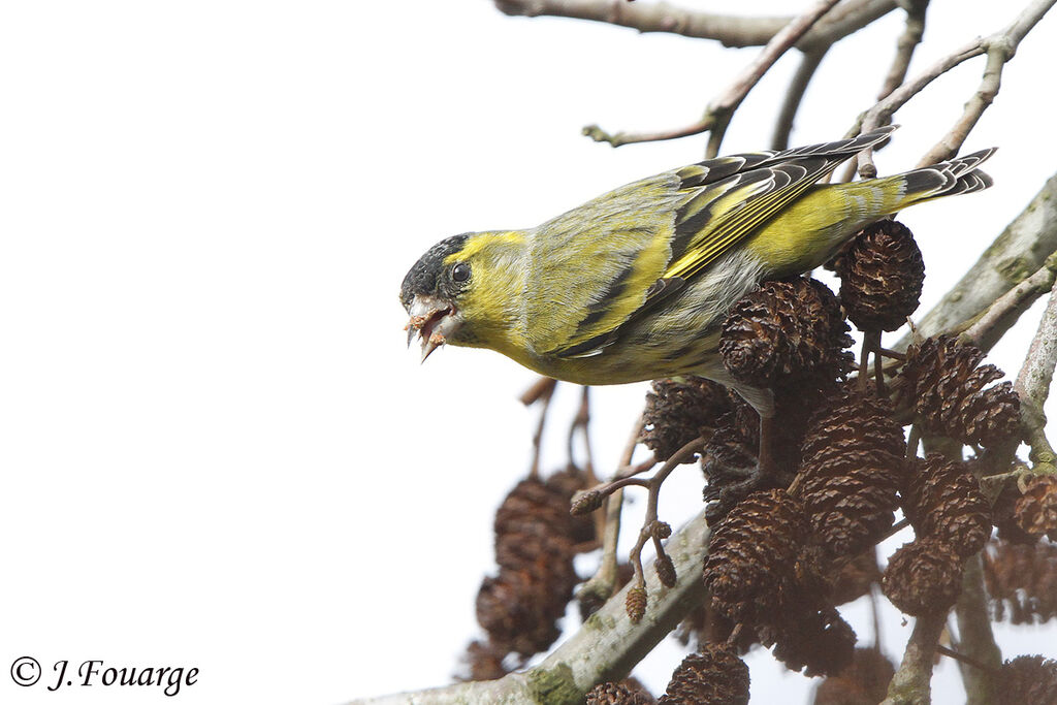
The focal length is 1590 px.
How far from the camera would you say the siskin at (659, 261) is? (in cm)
32.4
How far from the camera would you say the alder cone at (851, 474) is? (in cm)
25.7
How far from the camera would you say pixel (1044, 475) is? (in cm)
24.7
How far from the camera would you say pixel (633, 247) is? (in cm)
33.1
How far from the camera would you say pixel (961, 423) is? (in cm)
26.1
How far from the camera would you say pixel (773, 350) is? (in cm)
26.4
